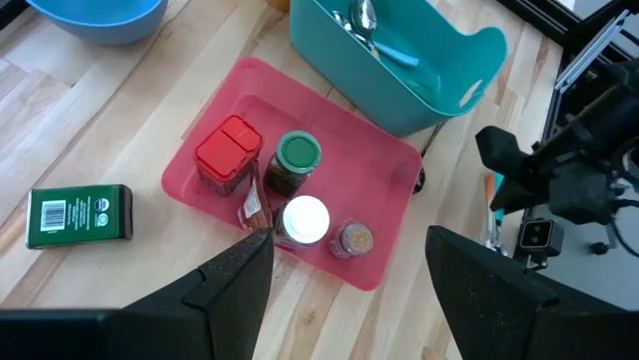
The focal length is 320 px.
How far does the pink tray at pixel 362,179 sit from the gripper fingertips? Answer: 0.342 m
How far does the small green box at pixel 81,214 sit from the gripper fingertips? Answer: 0.325 m
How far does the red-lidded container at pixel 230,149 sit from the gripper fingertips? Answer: 0.242 m
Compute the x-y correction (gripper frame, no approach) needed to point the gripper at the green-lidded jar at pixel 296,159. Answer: left 0.036 m, down 0.030 m
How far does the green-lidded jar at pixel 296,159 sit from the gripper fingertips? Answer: 0.211 m
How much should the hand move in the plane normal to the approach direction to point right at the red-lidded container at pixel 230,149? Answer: left 0.103 m, down 0.023 m
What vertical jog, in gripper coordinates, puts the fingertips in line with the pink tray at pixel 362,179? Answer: down 0.093 m
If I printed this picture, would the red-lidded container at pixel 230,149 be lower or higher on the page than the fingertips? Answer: higher
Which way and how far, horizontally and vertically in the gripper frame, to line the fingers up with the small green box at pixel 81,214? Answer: left 0.250 m, down 0.082 m
